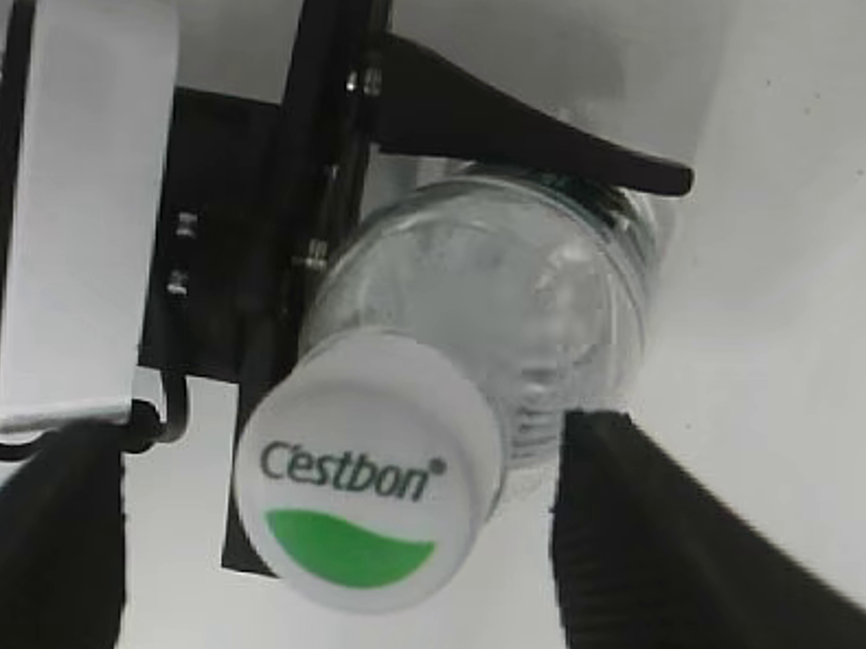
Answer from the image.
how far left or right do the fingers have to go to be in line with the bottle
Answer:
right 0.9 inches
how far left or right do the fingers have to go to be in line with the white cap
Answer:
right 0.1 inches
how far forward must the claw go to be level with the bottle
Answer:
~1.9 inches
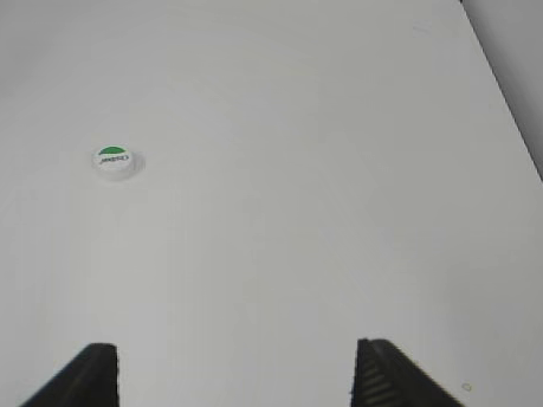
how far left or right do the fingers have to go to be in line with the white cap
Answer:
left 4.0 inches
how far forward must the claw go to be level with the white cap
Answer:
~15.2 inches
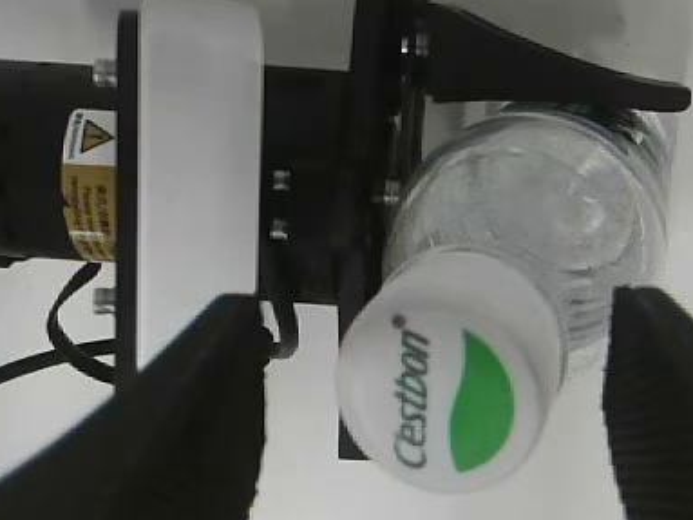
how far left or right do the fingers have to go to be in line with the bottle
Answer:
right 0.8 inches
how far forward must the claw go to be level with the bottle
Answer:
~2.0 inches
